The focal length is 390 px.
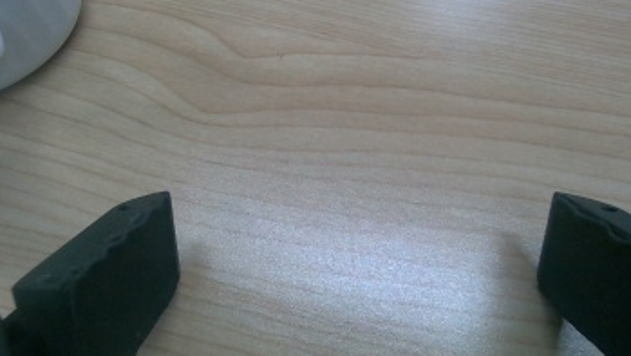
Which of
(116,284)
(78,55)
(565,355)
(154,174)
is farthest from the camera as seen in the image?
(78,55)

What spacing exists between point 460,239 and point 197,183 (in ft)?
0.24

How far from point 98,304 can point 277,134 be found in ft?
0.23

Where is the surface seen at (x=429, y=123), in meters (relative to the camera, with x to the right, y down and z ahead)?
(0.035, -0.017, 0.121)

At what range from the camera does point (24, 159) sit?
4.61 inches

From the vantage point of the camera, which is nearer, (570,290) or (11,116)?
(570,290)

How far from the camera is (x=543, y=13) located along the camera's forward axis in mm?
143

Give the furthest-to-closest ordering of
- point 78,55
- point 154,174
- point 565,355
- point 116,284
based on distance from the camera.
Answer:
point 78,55, point 154,174, point 565,355, point 116,284

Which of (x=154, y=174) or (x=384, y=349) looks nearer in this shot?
(x=384, y=349)

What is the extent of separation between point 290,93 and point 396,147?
0.04 meters

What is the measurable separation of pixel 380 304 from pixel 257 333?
31mm

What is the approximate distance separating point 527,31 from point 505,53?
0.047 ft

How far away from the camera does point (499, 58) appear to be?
0.13 meters

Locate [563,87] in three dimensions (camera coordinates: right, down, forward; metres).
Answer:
(0.081, -0.030, 0.127)

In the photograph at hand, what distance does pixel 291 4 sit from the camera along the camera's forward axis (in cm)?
14.7

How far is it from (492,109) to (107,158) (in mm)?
119

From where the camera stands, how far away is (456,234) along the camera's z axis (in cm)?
10.5

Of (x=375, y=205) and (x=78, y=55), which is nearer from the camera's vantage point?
(x=375, y=205)

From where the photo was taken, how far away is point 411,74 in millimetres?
131

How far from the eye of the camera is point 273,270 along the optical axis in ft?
0.33

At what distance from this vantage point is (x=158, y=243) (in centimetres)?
7.7

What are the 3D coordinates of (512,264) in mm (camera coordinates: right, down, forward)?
(52, 23, 101)

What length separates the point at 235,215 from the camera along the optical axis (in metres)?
0.11
